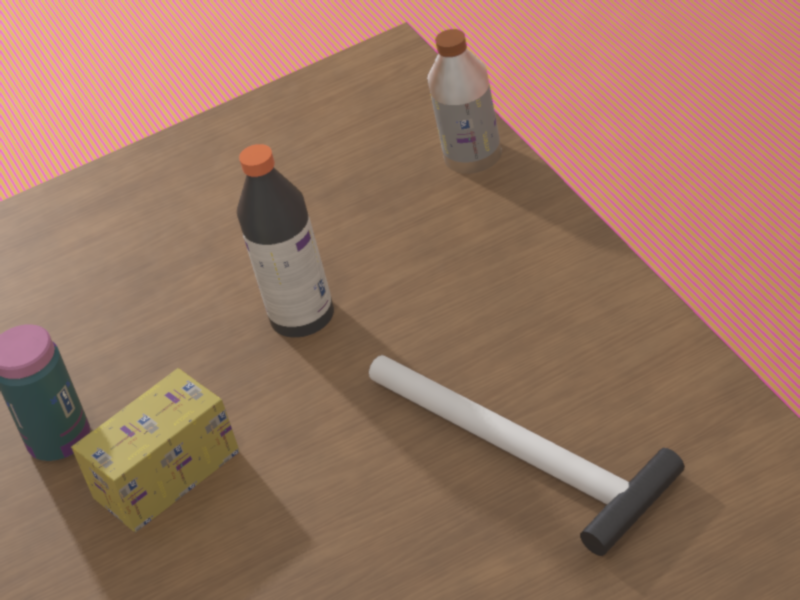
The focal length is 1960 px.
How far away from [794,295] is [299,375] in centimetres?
108.6

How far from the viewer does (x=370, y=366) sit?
1.800 metres

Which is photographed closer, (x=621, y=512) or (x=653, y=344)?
(x=621, y=512)

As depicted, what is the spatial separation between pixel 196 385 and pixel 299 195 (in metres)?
0.201

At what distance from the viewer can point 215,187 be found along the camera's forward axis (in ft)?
6.801

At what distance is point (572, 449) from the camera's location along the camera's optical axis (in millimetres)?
1712

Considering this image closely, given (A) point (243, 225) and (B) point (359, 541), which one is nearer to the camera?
(B) point (359, 541)

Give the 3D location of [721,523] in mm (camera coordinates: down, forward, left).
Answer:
(185, 1623, -266)

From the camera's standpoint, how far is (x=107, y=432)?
5.673 ft

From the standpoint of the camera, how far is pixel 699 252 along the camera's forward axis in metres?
2.812

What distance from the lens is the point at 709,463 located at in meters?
1.672

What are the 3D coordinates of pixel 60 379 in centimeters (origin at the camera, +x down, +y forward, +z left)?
(7.2, 176.3, 30.6)

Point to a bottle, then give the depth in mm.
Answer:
(463,106), 1956 mm

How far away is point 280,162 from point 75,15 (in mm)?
1597

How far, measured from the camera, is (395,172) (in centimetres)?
203.8

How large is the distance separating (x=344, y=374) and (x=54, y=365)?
0.269 meters

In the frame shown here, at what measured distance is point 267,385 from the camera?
1.839m
